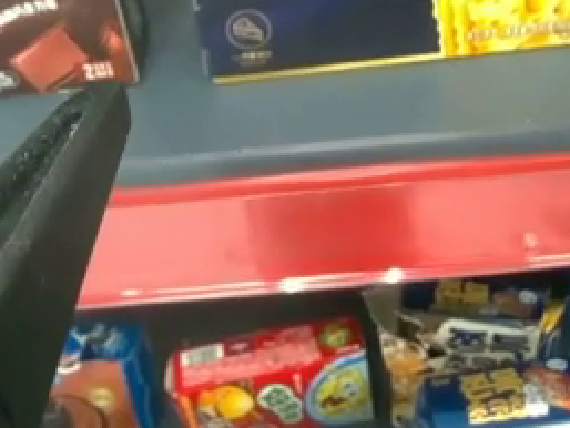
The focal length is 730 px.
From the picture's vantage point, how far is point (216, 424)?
632mm

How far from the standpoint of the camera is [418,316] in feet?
1.772

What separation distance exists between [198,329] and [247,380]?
0.066 meters

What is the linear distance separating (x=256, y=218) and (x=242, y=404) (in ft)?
1.302

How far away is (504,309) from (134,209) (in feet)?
1.154

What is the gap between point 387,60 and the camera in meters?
0.287

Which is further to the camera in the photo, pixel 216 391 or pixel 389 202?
pixel 216 391

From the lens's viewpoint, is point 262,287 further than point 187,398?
No

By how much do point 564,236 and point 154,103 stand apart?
0.162 m

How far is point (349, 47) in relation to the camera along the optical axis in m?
0.282

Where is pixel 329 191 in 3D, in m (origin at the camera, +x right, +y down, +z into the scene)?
(0.016, -0.008, 0.251)

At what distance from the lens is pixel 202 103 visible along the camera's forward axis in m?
0.283

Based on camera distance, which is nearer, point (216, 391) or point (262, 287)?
point (262, 287)

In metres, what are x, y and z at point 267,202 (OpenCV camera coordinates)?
(-0.005, -0.004, 0.253)

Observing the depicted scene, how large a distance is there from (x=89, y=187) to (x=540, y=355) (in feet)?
1.588

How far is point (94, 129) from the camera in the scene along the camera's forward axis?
0.112 m

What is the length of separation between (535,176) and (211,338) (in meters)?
0.425

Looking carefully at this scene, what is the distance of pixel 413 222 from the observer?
0.253 meters

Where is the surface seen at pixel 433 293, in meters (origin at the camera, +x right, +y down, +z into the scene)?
(0.115, 0.060, 0.552)

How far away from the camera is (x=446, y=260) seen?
10.14 inches

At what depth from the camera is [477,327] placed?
523mm
